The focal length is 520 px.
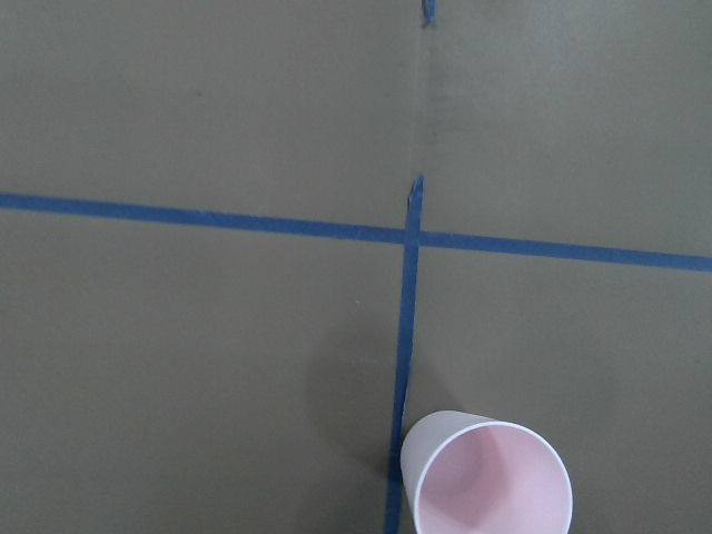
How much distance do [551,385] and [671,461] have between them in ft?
0.317

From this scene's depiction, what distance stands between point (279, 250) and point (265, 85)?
0.108m

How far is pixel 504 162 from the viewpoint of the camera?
0.348m

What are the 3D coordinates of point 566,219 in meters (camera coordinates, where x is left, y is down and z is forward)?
(-0.142, -0.034, 0.349)

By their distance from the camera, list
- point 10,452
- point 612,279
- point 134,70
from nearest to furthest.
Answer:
point 10,452, point 134,70, point 612,279

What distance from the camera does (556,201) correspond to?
35.0 centimetres

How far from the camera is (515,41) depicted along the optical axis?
357mm

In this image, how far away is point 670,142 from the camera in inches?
14.25

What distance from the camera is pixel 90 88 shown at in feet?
1.054

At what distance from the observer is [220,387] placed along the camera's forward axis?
0.315 m

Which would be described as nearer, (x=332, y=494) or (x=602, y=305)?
(x=332, y=494)

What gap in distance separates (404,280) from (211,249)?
0.402ft

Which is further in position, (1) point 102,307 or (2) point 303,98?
(2) point 303,98

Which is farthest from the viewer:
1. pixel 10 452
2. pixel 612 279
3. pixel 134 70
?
pixel 612 279

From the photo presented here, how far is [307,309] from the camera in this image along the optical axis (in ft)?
1.065

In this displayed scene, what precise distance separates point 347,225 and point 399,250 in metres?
0.038

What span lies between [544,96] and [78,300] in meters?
0.330

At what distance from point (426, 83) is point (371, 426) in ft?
0.744

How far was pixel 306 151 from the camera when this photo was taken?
1.094ft

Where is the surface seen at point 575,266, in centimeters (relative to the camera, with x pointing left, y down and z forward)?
(-14.7, -0.2, 34.7)

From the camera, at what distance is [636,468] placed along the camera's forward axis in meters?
0.339

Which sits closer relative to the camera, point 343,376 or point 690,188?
point 343,376

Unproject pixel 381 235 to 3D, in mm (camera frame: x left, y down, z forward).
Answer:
(-16, -22, 334)
